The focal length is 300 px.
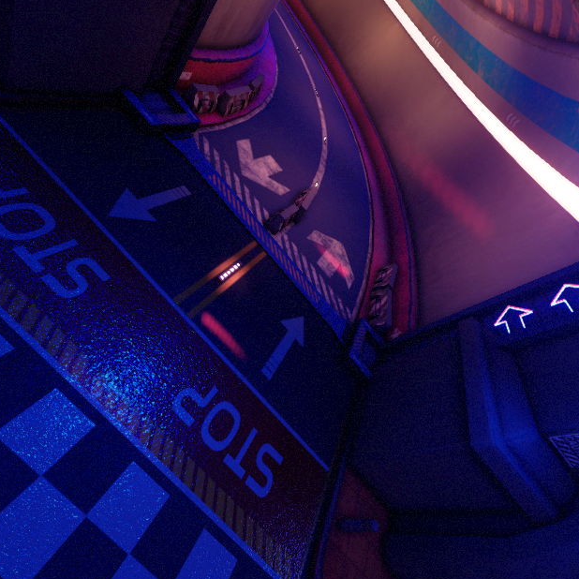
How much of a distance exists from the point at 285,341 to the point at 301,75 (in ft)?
85.5

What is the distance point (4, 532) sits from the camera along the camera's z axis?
391cm

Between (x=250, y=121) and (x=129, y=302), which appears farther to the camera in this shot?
(x=250, y=121)

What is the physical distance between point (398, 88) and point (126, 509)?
35.9 metres

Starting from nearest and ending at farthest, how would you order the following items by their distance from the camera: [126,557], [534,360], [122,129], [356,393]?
[126,557] → [534,360] → [122,129] → [356,393]

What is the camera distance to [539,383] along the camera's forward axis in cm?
684

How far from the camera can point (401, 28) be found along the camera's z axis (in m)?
30.0

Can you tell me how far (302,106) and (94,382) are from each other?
22732 millimetres

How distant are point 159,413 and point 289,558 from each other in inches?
162

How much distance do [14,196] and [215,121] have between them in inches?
334

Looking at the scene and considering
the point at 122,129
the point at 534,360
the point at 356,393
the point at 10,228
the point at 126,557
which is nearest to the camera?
the point at 126,557

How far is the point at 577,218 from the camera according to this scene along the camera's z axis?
38.6 feet

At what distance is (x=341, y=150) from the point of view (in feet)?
76.7

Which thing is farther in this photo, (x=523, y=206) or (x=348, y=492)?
(x=523, y=206)

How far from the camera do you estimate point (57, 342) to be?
5.29m

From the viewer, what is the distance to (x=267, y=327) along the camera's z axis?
29.5 feet

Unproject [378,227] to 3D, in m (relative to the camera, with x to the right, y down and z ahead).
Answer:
(5.97, -4.16, 20.20)

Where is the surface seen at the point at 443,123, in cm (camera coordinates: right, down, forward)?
(1203, -1299, 2375)

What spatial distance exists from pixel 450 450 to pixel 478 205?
575 inches

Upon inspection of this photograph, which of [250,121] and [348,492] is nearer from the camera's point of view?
[348,492]

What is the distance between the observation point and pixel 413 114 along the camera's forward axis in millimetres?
26839

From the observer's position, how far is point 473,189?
17897 millimetres

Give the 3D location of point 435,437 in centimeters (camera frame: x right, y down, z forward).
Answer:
(340, 346, 702)
